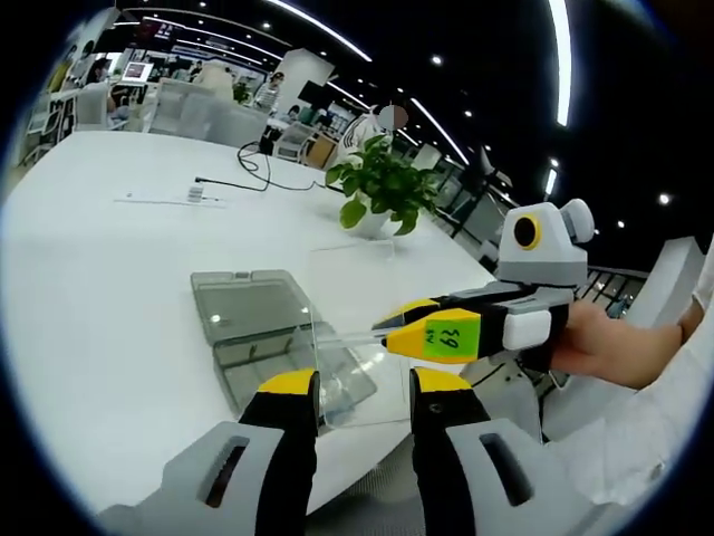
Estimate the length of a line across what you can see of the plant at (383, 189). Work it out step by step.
Actual size: about 27.3 cm
Opposite edges: (340, 223), (413, 167)
Size in the image = sqrt((413 - 340)^2 + (223 - 167)^2) = 92 px
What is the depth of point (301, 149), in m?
2.834
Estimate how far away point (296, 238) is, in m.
0.539
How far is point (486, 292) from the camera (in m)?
0.166
